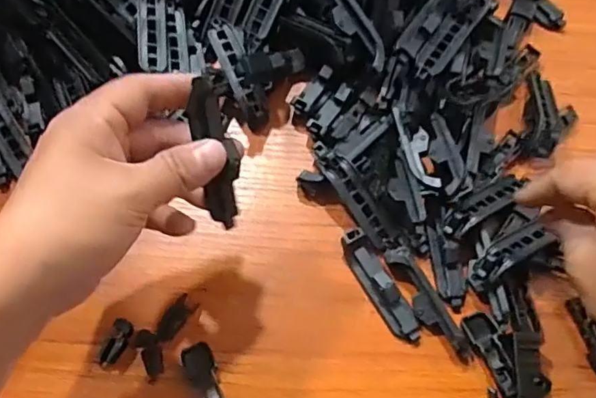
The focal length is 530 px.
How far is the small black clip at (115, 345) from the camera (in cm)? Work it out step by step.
Opposite edges: (127, 320), (104, 367)
Physical size ≈ 3.1 cm
Size in pixels = sqrt((127 - 104)^2 + (367 - 320)^2) = 52 px
Depth = focal length * physical size / size in pixels = 530 * 3.1 / 52 = 31.6 cm
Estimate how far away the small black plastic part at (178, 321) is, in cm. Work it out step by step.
Opposite edges: (189, 297), (157, 341)
Physical size ≈ 3.3 cm
Size in pixels = sqrt((189 - 157)^2 + (341 - 297)^2) = 54 px
Depth = focal length * physical size / size in pixels = 530 * 3.3 / 54 = 32.4 cm
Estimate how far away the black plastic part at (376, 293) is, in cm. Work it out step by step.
Opposite edges: (345, 233), (416, 343)
Physical size ≈ 8.0 cm
Size in pixels = sqrt((416 - 345)^2 + (343 - 233)^2) = 131 px
Depth = focal length * physical size / size in pixels = 530 * 8.0 / 131 = 32.4 cm
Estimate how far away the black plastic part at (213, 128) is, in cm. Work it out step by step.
Opposite edges: (201, 75), (232, 227)
Physical size ≈ 7.3 cm
Size in pixels = sqrt((232 - 201)^2 + (227 - 75)^2) = 155 px
Depth = focal length * physical size / size in pixels = 530 * 7.3 / 155 = 25.0 cm
